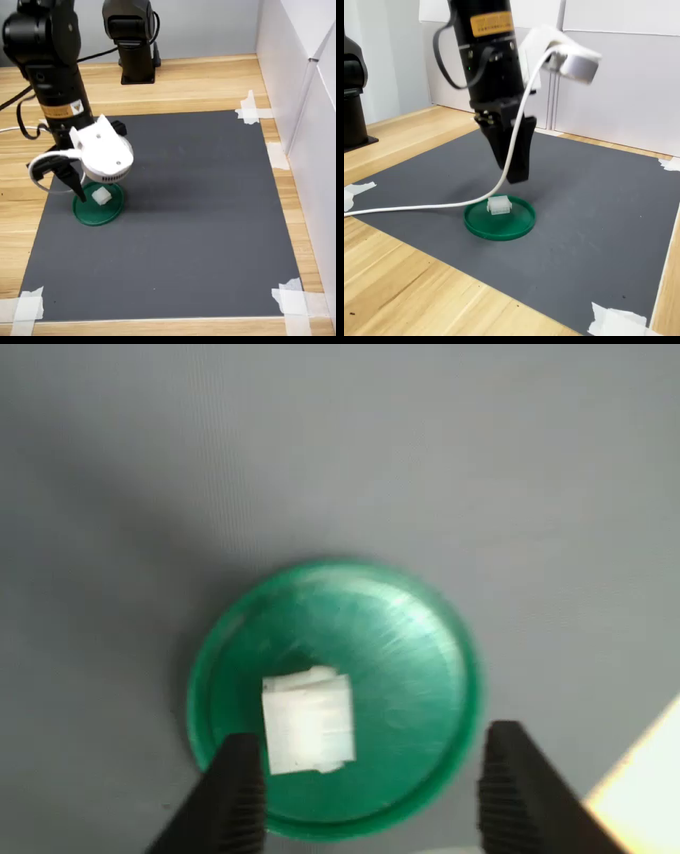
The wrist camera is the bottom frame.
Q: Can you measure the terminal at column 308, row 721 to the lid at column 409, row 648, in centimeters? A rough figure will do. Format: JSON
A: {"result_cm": 4}
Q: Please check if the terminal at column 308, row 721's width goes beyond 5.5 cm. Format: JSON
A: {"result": false}
